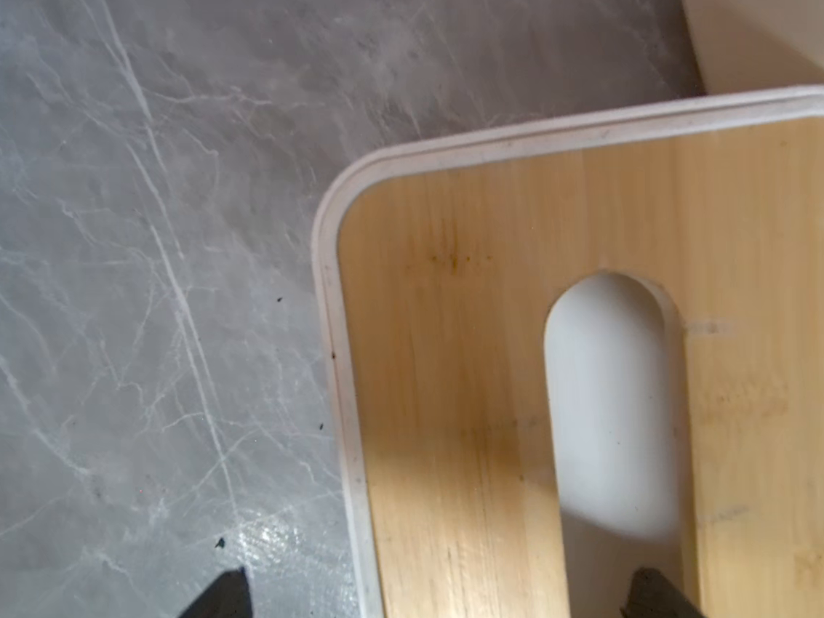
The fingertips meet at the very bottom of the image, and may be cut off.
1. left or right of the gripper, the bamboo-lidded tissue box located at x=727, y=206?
right
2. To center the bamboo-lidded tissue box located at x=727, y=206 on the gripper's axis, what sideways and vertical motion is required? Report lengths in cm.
right by 6.1, then up by 6.1
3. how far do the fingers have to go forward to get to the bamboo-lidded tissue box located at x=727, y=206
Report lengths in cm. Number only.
4.1
